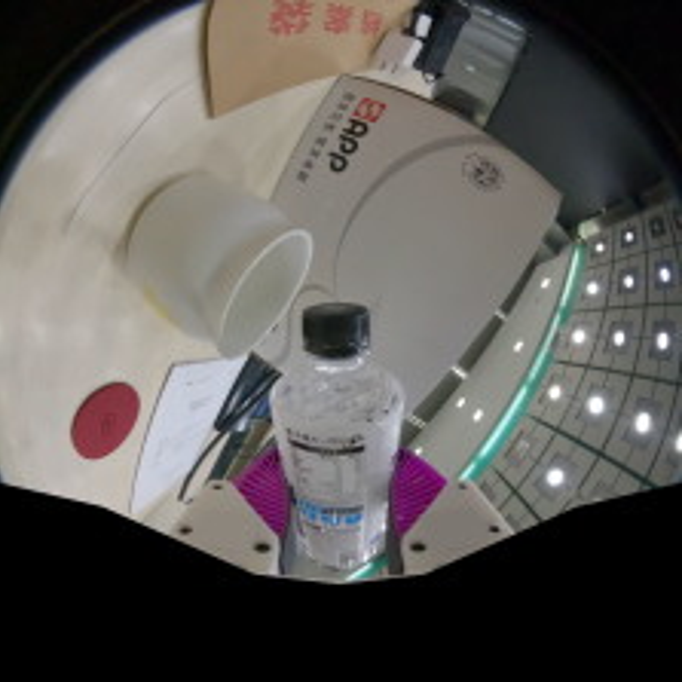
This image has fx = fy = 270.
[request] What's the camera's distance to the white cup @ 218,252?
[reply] The depth is 96 mm.
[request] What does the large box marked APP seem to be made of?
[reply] Cardboard
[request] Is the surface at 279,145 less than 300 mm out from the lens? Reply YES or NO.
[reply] YES
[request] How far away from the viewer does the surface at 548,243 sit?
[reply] Roughly 3214 mm from the viewpoint.
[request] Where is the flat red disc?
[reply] The flat red disc is on the pale table, next to a sheet of white paper.
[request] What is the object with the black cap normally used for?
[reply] It is a bottle, normally used for holding drinks.
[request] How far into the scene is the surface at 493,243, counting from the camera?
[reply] About 168 mm from the camera.
